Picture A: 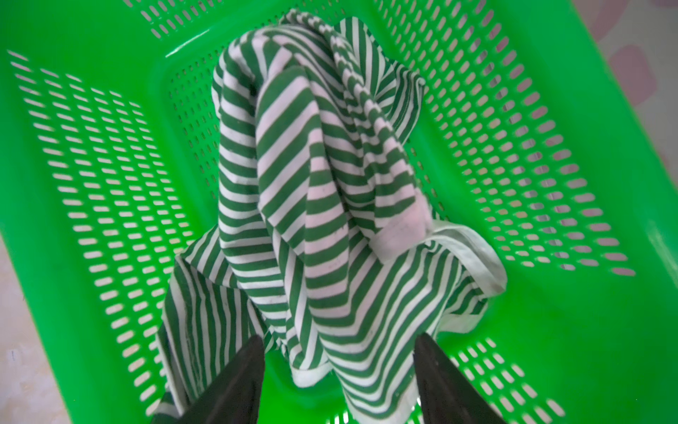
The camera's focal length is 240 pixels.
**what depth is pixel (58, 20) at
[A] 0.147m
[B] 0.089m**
[A]

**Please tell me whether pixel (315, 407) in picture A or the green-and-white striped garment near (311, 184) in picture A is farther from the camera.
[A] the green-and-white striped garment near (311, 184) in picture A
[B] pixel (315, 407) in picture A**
[B]

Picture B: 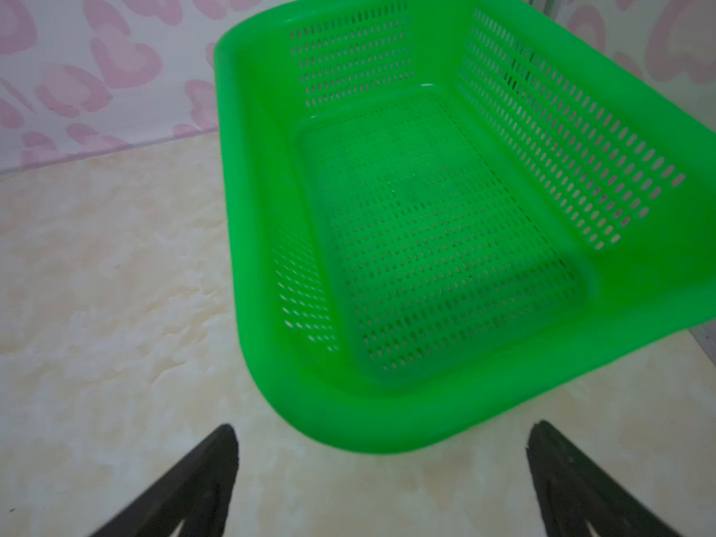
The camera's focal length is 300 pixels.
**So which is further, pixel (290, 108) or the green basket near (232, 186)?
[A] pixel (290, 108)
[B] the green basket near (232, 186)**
[A]

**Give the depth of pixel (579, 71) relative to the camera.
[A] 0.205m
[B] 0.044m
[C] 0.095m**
[A]

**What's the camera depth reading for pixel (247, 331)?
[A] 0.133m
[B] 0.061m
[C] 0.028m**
[A]

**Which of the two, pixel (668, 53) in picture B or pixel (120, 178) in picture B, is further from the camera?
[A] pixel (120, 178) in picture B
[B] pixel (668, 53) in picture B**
[A]

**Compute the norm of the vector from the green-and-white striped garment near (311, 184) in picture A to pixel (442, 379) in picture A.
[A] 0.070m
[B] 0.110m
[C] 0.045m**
[A]

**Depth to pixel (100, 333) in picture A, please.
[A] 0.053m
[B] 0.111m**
[B]

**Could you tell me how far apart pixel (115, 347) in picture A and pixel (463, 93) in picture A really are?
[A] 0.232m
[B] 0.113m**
[A]

